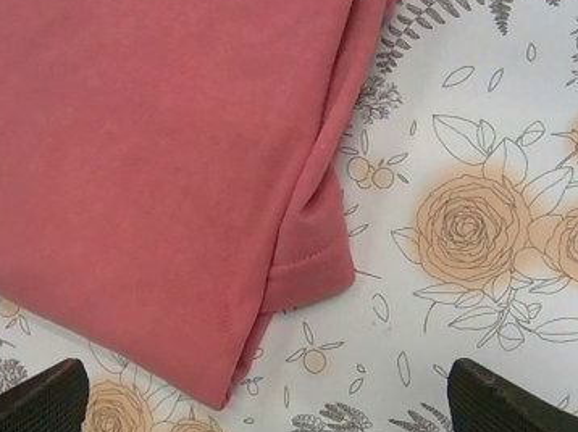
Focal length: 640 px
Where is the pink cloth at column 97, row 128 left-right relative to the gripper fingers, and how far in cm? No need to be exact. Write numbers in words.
seven centimetres left
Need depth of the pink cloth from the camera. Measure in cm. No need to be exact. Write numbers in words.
twenty-seven centimetres
